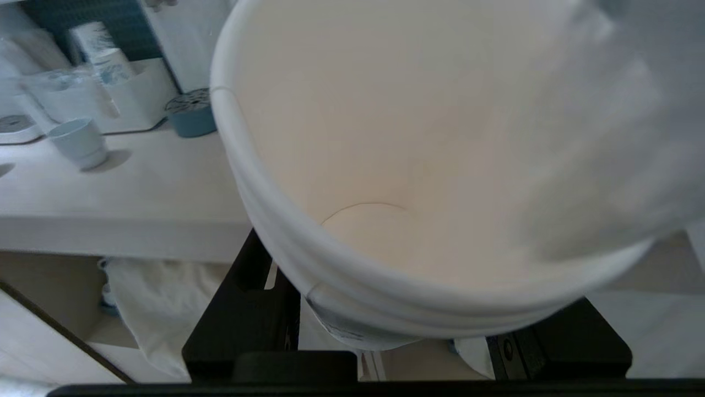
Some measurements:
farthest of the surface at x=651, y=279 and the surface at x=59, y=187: the surface at x=59, y=187
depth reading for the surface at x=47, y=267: 0.887 m
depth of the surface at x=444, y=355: 0.790 m
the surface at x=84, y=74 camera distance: 0.770 m
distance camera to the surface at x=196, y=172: 0.592 m
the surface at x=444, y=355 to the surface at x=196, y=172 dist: 0.638 m
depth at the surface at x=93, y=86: 0.716 m
